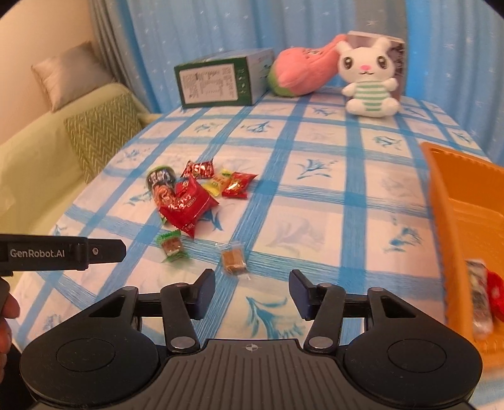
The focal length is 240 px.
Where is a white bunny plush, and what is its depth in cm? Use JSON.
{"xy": [368, 68], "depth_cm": 36.4}
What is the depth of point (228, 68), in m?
0.473
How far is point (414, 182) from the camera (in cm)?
28.3
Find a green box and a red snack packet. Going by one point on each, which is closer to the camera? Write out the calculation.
Green box: at (228, 77), depth ≈ 49.0 cm
Red snack packet: at (193, 201), depth ≈ 25.6 cm
Comparison: 25.6 < 49.0
Closer: red snack packet
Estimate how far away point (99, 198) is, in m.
0.349
